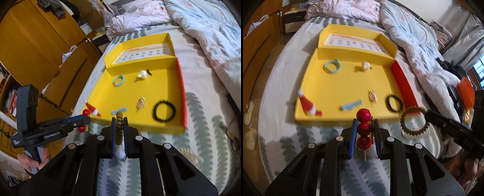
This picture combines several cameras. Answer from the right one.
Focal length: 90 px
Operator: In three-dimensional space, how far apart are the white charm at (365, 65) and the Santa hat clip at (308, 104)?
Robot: 22.4 cm
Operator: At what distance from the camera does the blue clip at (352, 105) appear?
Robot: 24.1 cm
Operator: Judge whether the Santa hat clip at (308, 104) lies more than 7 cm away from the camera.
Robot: Yes
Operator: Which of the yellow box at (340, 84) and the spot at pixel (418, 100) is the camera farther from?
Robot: The spot at pixel (418, 100)
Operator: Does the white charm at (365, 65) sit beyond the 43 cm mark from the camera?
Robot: No
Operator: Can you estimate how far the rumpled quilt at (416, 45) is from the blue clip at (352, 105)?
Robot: 59.5 cm
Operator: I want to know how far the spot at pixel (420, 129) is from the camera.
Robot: 29.7 cm
